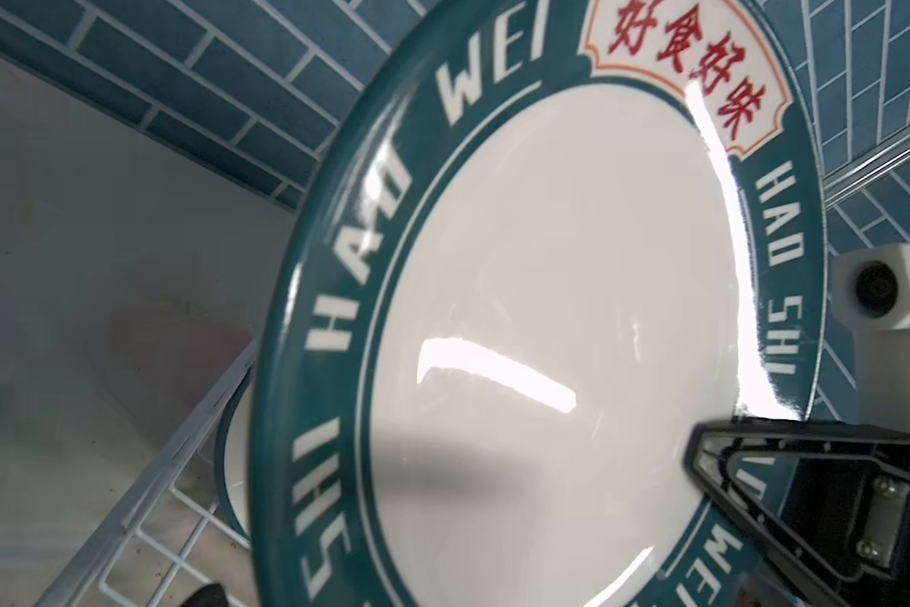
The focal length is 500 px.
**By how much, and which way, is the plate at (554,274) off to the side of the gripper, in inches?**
right by 0.8 inches

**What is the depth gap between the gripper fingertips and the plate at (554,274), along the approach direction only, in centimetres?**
5.0 centimetres

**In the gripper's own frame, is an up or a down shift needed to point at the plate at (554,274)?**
up

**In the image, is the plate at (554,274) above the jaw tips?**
yes

